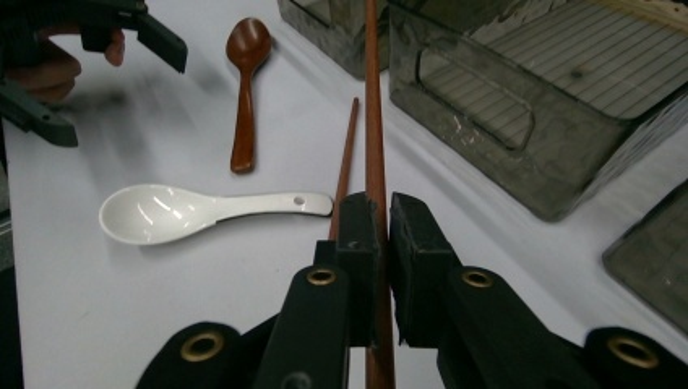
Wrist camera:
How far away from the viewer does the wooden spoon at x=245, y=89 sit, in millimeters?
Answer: 284
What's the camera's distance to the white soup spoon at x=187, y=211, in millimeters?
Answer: 213
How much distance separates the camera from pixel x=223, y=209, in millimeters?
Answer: 209
